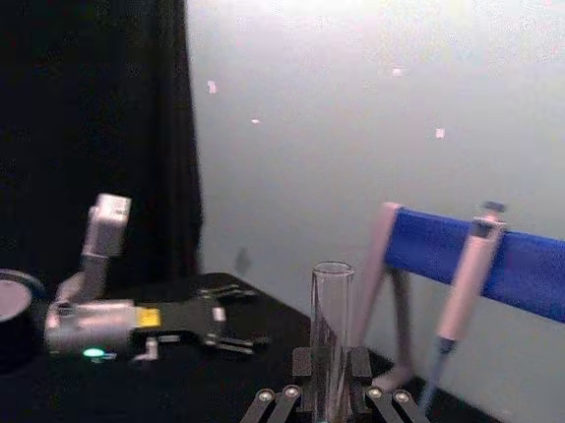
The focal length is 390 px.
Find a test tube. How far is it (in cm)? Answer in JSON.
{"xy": [329, 403], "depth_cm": 14.4}
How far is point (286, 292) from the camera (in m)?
0.819
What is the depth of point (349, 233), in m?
0.665
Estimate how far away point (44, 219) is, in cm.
86.1
